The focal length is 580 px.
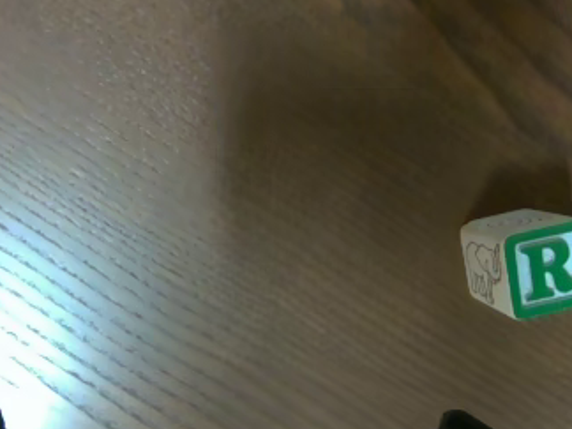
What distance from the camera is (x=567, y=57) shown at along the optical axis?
0.225 meters

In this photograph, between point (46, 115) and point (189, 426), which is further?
point (189, 426)

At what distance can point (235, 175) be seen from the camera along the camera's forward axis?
0.682ft

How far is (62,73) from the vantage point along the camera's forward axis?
0.193 metres

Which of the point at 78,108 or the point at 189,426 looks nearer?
the point at 78,108

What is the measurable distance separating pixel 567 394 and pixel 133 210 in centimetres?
18.8

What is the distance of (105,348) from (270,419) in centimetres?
7.0

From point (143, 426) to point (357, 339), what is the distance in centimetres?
8.9

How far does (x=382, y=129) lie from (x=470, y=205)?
4.5cm

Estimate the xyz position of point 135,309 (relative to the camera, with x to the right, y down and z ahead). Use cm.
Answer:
(-5.6, 3.5, 20.7)

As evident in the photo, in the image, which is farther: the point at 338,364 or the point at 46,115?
the point at 338,364

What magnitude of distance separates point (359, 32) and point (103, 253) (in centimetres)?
12.1

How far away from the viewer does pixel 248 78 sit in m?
0.204

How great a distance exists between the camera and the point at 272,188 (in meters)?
0.211

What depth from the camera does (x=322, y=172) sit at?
0.213m

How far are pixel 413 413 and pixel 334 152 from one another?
0.109 metres

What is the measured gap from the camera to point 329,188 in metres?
0.215

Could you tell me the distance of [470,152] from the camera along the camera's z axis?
223 millimetres

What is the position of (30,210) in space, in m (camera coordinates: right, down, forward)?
(-0.091, -0.001, 0.196)

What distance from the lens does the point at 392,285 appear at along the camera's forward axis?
22.4 centimetres

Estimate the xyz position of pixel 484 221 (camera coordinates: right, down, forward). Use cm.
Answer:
(7.2, 0.3, 22.1)
